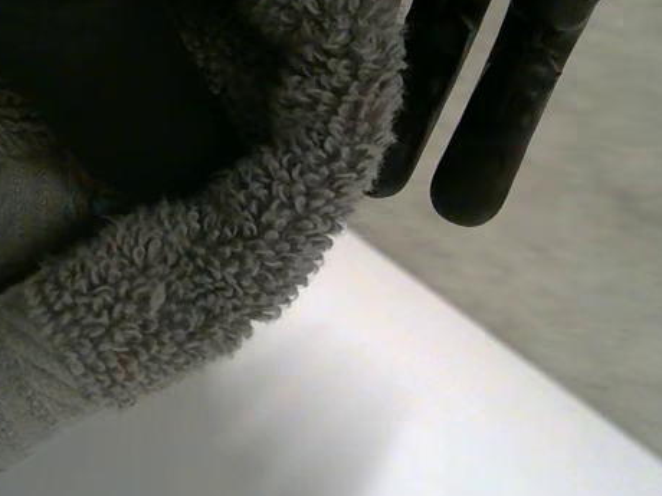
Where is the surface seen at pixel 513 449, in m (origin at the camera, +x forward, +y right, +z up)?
(0.349, 0.107, -0.118)

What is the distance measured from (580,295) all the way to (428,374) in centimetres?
19.3

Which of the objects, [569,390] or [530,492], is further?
[569,390]

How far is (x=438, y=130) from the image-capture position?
1.700 ft

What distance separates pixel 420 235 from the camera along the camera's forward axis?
53.5cm

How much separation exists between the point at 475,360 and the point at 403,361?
0.323 ft

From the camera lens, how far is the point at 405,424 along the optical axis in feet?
1.000

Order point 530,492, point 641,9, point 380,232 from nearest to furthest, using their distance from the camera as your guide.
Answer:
point 530,492
point 641,9
point 380,232

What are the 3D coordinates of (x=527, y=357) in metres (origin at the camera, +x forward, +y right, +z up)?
(0.515, 0.171, -0.095)

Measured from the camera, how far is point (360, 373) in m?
0.324

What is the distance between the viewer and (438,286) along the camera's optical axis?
53.5cm

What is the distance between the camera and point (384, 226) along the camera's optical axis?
1.791ft

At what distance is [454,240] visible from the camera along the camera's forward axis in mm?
524

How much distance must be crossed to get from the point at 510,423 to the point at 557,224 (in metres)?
0.188

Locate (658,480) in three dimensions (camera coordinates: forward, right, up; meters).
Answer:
(0.445, 0.242, -0.172)

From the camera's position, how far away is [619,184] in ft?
1.534

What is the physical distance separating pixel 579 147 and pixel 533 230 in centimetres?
7.8

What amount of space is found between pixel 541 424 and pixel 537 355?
11.3 cm

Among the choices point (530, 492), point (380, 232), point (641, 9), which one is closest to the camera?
point (530, 492)

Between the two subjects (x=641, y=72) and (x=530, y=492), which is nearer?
(x=530, y=492)

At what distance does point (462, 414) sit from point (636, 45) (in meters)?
0.320

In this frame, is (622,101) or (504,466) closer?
(504,466)

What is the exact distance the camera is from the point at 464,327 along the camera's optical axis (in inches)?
19.59
